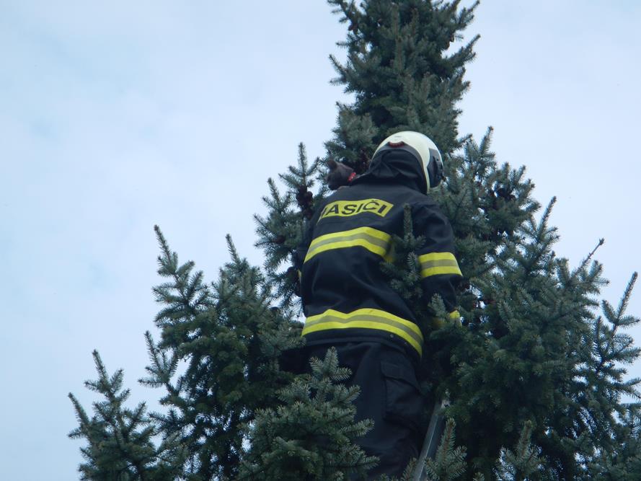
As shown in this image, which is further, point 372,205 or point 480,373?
point 372,205

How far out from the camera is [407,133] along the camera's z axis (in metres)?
12.9

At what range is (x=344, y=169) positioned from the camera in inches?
523

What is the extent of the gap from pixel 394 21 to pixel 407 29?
15cm

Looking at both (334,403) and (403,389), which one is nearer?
(334,403)

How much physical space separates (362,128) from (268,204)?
132cm

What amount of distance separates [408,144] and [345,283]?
6.71 ft

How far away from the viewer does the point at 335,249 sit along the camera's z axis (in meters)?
11.3

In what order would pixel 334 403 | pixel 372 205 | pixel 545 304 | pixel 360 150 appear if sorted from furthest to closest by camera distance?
1. pixel 360 150
2. pixel 372 205
3. pixel 545 304
4. pixel 334 403

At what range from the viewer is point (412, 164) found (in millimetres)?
12414

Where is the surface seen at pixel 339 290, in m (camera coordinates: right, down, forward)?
(0.12, 0.33, 11.05)

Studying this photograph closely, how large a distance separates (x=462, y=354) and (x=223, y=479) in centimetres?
167

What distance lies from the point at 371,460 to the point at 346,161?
244 inches

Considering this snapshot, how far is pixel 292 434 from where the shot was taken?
8.18 meters

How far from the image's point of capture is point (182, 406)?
10.0 meters

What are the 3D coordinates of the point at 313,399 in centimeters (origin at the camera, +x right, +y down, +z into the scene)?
(-4, 79, 834)

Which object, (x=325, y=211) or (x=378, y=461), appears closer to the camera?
(x=378, y=461)

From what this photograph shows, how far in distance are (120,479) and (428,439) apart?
8.65ft

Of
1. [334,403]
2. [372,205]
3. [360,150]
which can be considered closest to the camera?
[334,403]

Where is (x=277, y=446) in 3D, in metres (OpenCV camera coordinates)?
(-0.20, 0.98, 8.03)

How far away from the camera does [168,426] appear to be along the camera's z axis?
32.7 feet

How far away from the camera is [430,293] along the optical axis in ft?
35.1

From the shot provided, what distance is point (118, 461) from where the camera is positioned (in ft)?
28.0
